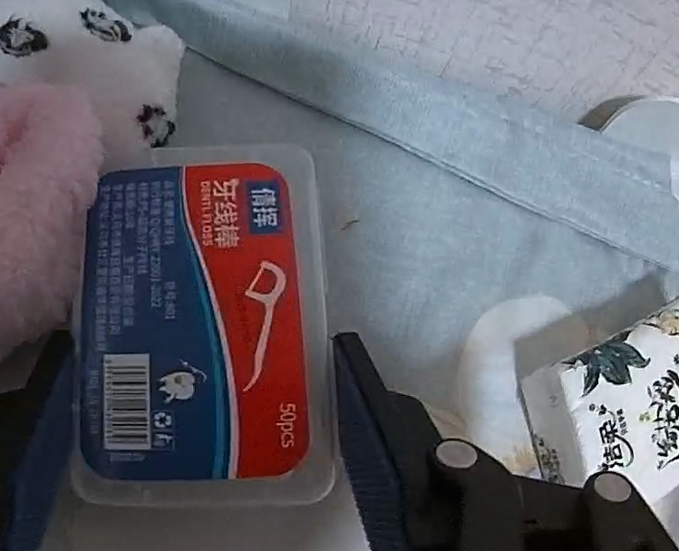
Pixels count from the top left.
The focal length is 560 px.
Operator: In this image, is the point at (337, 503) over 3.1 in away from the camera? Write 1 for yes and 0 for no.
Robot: 1
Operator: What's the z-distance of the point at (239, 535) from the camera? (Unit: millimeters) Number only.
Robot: 119
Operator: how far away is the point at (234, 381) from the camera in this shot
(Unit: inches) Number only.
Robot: 4.2
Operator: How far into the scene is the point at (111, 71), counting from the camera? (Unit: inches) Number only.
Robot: 4.7
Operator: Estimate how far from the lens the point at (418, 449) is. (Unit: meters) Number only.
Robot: 0.088
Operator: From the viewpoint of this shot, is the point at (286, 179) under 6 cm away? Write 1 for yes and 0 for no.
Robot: 0
